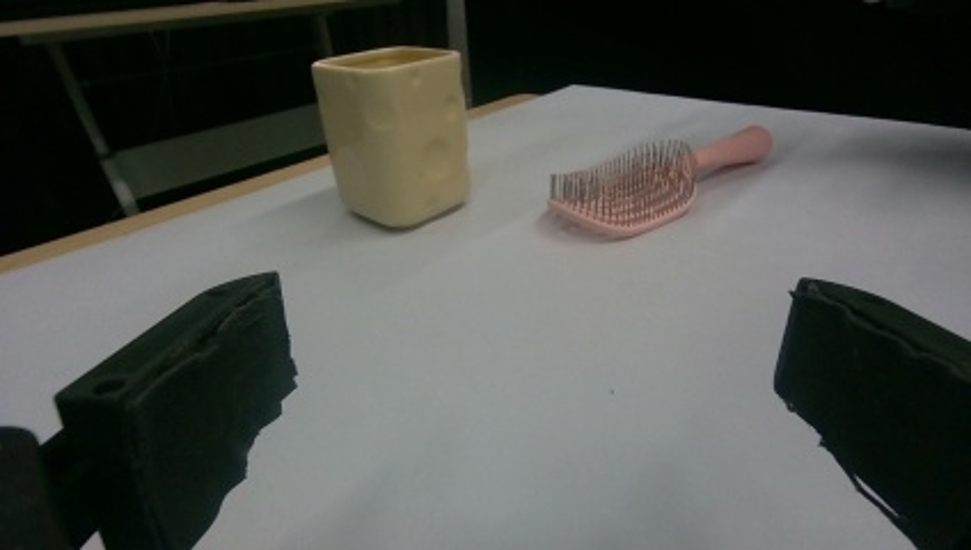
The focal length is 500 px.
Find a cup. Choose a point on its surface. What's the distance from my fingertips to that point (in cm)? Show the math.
Where the fingertips would meet: pixel (528, 308), depth ≈ 11.4 cm
Cup: pixel (390, 88), depth ≈ 30.9 cm
Ahead = object depth - fingertip depth = 30.9 - 11.4 = 19.5 cm
Right of the fingertips ≈ -6.9 cm
Down from the fingertips ≈ -12.4 cm
Total distance = √(ahead² + right² + down²) = √(19.5² + (-6.9)² + (-12.4)²) = 24.1 cm
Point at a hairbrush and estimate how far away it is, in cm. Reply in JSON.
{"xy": [621, 198], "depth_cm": 36.1}
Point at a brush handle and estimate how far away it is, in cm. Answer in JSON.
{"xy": [743, 147], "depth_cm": 41.1}
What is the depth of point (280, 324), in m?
0.09
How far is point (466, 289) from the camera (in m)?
0.29
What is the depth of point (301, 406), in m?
0.22
